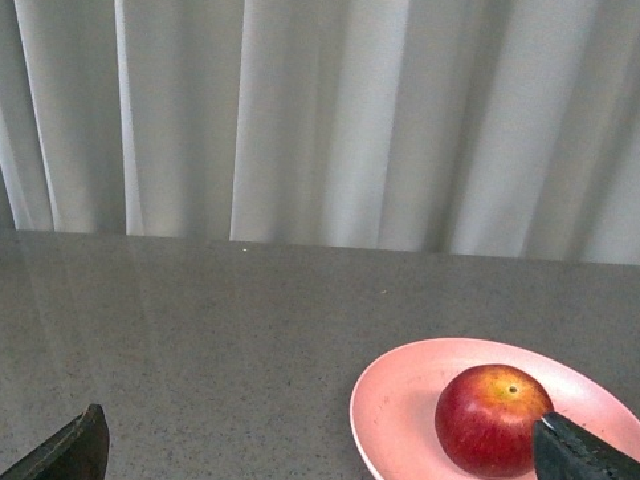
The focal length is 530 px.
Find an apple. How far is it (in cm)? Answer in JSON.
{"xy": [489, 405], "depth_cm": 35.4}
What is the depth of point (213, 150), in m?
0.712
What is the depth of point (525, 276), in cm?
66.6
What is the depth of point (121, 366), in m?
0.509
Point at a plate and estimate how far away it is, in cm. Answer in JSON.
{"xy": [398, 467], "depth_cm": 39.5}
